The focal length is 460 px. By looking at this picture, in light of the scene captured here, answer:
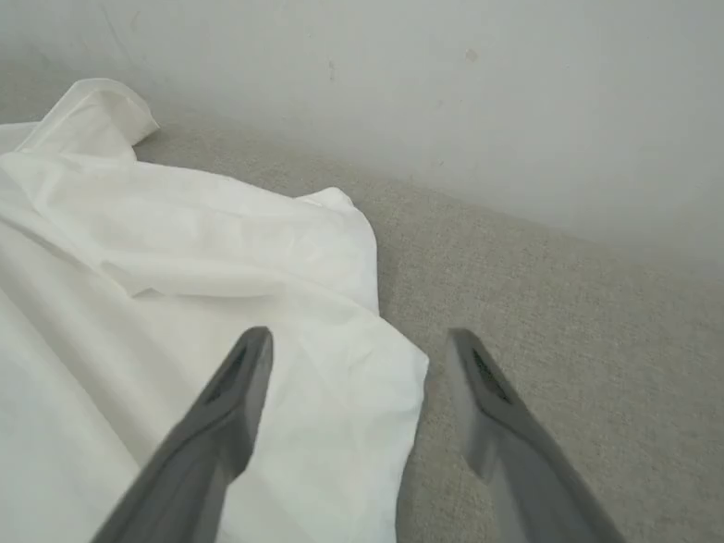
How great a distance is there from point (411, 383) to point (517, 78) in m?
0.283

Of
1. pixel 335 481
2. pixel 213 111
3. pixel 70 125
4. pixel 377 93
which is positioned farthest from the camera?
pixel 213 111

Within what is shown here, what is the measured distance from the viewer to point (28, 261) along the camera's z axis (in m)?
0.238

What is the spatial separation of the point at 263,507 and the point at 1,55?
0.729 m

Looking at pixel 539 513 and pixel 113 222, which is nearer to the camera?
pixel 539 513

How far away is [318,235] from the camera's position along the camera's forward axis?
0.263m

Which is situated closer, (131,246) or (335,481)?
(335,481)

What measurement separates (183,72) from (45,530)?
0.473 meters

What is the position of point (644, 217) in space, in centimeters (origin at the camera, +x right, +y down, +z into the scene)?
(26.3, -5.0, 42.6)

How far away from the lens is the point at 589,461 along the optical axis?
214 mm

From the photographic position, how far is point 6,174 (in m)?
0.262

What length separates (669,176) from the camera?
38.7 centimetres

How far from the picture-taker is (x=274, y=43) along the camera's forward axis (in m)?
0.439

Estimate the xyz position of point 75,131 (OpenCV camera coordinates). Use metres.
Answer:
(-0.182, -0.089, 0.288)

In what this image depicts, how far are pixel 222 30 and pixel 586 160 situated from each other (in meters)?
0.367

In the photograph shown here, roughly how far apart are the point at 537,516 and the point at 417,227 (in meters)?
0.260

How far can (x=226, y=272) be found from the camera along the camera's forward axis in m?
0.242

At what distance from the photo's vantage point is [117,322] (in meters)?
0.231

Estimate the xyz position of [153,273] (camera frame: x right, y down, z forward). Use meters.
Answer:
(-0.109, 0.001, 0.238)

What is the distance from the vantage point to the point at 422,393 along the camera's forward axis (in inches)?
8.66

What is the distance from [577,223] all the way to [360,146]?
23.6 centimetres

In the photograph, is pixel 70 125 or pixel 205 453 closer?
pixel 205 453

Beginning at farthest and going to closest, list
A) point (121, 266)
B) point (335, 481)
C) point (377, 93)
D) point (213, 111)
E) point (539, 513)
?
point (213, 111), point (377, 93), point (121, 266), point (335, 481), point (539, 513)
